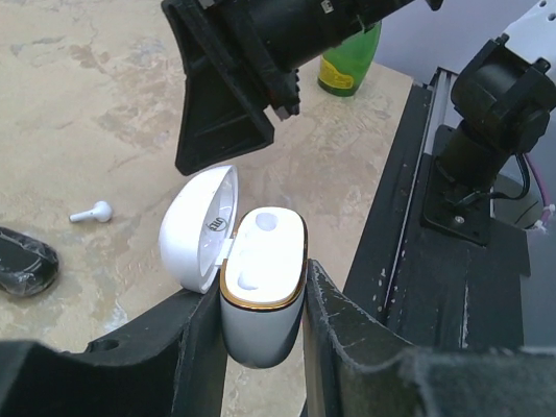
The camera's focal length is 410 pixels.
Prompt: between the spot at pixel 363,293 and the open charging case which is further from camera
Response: the spot at pixel 363,293

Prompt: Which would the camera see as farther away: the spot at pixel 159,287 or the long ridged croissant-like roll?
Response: long ridged croissant-like roll not visible

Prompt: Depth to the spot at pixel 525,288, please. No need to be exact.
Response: approx. 367 mm

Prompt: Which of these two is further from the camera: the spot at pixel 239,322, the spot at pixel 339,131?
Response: the spot at pixel 339,131

